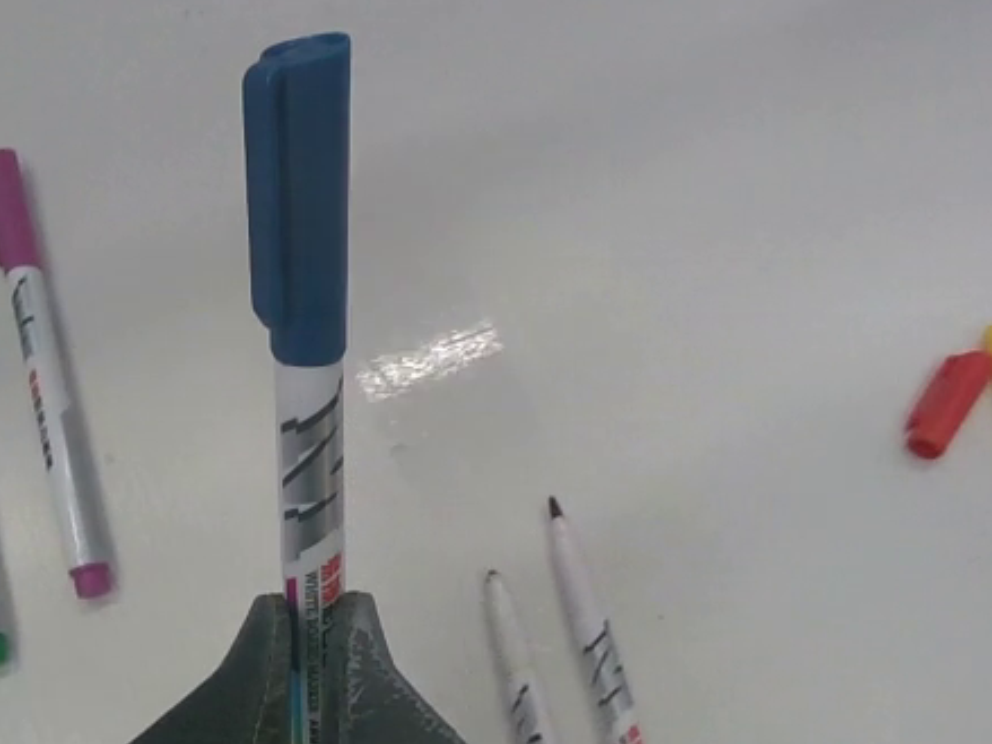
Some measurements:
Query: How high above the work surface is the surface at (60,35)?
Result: 0.0 centimeters
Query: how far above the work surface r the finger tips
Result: 9.8 centimeters
